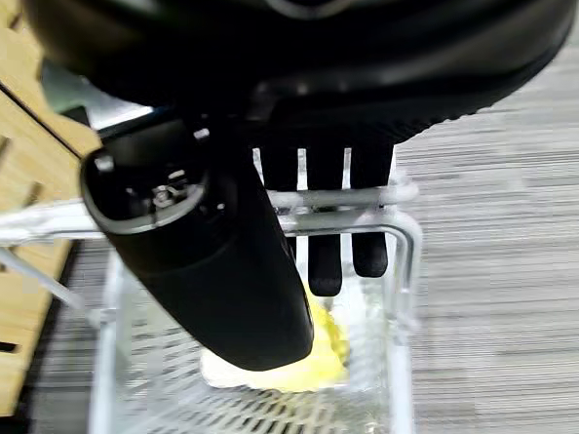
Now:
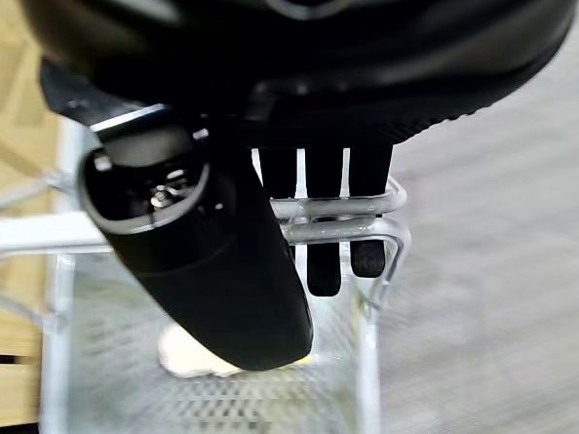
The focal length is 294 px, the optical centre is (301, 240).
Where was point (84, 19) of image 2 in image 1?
on the gripper
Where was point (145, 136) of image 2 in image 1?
on the gripper
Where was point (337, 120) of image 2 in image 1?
on the gripper
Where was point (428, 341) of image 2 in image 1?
[435, 426]
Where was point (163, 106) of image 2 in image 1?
on the gripper
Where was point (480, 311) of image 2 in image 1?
[498, 406]
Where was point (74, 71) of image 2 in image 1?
on the gripper
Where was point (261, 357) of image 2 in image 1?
on the gripper
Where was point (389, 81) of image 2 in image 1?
on the gripper
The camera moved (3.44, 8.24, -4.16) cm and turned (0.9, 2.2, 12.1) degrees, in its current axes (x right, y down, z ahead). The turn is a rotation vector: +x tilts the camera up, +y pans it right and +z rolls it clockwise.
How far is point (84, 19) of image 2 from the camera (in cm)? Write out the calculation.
Match in image 1: it moves with the camera, so can't triangulate
Depth ≈ 4.2 cm
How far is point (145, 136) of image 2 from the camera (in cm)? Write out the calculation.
Match in image 1: it moves with the camera, so can't triangulate
Depth ≈ 5.5 cm
